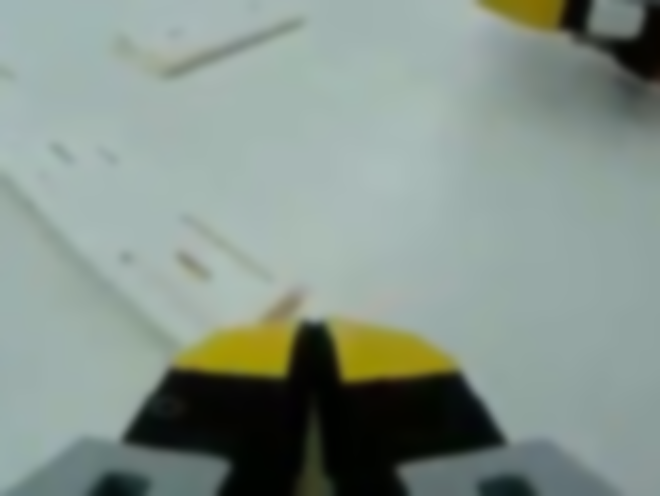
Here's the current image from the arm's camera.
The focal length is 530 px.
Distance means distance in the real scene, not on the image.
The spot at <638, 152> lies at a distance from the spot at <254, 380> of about 0.258 metres.
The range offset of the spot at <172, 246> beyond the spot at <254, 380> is 0.052 metres.
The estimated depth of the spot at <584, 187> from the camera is 0.218 metres.
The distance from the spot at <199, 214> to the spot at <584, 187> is 0.167 metres.
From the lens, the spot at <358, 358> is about 0.101 metres away.
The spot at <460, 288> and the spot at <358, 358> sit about 0.068 metres from each other.
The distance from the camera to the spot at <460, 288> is 0.159 metres.
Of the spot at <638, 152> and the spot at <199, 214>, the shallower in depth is the spot at <199, 214>.
